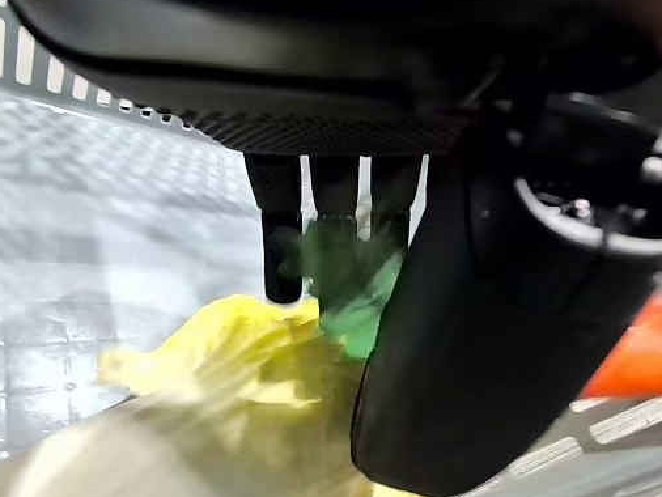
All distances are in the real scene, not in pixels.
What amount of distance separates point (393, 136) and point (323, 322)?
7.5 cm

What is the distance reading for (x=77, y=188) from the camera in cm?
24.6

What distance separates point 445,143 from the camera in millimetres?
71

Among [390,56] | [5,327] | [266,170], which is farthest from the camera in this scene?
[5,327]

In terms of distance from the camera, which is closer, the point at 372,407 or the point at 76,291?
the point at 372,407

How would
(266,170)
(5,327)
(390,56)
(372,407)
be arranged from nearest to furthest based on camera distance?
1. (390,56)
2. (372,407)
3. (266,170)
4. (5,327)

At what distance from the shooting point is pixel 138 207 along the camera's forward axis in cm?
26.0

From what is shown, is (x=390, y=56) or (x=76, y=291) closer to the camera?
(x=390, y=56)

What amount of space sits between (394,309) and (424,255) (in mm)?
17

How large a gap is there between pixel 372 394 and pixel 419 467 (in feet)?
0.065

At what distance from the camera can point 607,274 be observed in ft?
0.165

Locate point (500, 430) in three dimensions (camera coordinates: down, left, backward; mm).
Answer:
(36, -33, -74)

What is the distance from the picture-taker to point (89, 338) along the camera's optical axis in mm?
208

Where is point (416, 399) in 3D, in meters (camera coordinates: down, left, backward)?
(0.030, -0.017, -0.076)

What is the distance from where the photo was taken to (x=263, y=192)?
5.01 inches

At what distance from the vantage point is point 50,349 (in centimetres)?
19.9

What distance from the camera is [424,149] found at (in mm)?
77

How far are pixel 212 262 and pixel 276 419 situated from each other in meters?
0.155

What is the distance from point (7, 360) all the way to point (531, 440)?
0.219m

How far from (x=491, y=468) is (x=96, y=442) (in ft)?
0.408

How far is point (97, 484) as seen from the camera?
0.129m

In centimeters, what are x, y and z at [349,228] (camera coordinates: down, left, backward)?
(-0.6, -0.6, -12.8)
